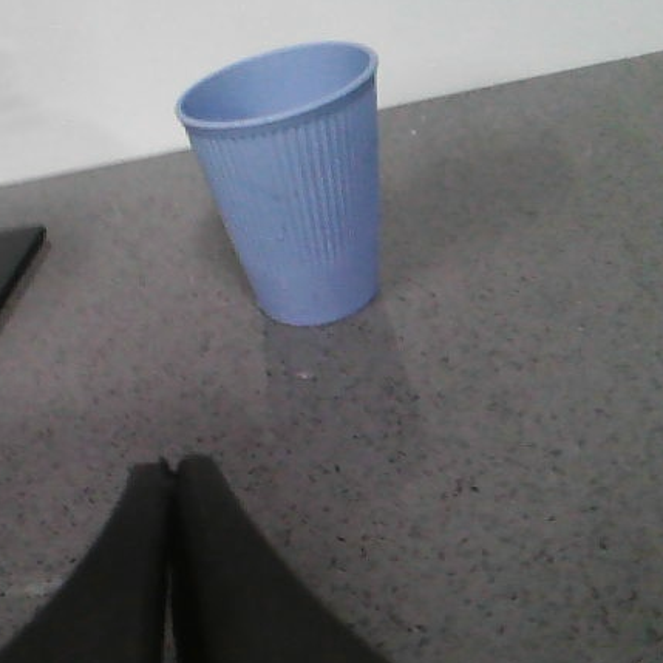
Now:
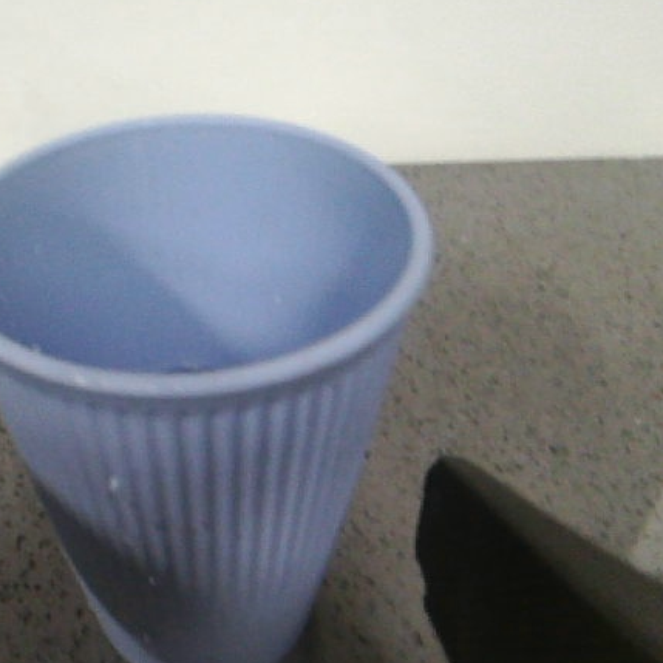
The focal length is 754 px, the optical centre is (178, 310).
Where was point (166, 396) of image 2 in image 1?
[266, 122]
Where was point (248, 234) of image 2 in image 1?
[313, 98]
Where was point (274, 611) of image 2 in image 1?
[341, 262]
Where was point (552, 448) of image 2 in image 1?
[525, 214]
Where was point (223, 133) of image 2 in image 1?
[293, 50]
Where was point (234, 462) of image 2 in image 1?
[299, 156]
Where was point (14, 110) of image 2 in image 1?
hidden
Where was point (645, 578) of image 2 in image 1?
on the gripper
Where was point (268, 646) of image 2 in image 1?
[345, 293]
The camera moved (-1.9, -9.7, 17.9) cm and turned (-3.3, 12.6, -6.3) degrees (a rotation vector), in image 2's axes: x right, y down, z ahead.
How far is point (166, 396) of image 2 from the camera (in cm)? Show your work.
Match in image 1: (266, 122)
Lens distortion: small
Corrected for the turn = (266, 122) rotated by (3.3, -12.6, 6.3) degrees = (123, 78)
Shift in y = 78 - 396 = -318 px
Pixels from centre = 78 - 310 = -232 px
Depth = (focal length * move down - pixels from centre * move ahead) / shift = (754 * (-9.7) - (-232) * 17.9) / (-318) = (-7313.8 - (-4152.8)) / (-318) = -3161 / (-318) = 9.9 cm
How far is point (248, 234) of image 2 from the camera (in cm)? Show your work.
Match in image 1: (313, 98)
Lens distortion: small
Corrected for the turn = (313, 98) rotated by (3.3, -12.6, 6.3) degrees = (172, 62)
Shift in y = 62 - 234 = -172 px
Pixels from centre = 62 - 310 = -248 px
Depth = (focal length * move down - pixels from centre * move ahead) / shift = (754 * (-9.7) - (-248) * 17.9) / (-172) = (-7313.8 - (-4439.2)) / (-172) = -2874.6 / (-172) = 16.7 cm
